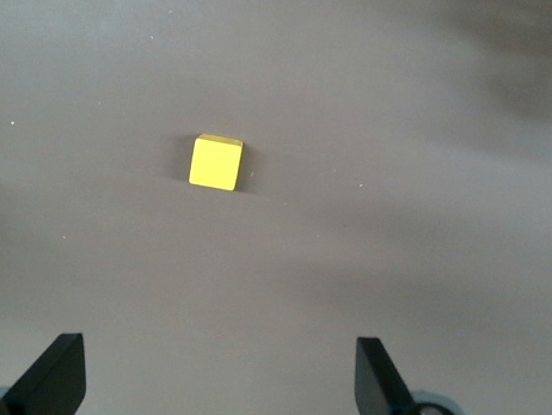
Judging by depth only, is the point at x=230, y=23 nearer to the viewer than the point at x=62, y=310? Yep
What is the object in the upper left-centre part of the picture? A yellow block
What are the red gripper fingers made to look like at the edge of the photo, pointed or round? The gripper fingers are black, not red.
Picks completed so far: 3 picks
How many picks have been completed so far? 3 picks
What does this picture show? A yellow block sits on a plain grey surface, with two black gripper fingers visible at the bottom edge.
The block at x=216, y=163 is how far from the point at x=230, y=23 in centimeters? 15.6 cm or so.
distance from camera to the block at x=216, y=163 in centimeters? Close to 48.9 cm.
